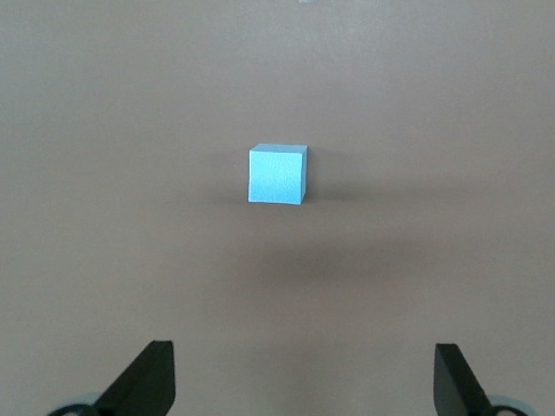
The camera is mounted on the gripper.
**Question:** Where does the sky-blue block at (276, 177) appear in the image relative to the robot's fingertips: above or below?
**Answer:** above

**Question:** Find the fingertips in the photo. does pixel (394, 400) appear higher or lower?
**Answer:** lower

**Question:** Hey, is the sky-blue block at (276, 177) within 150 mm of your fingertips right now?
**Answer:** no

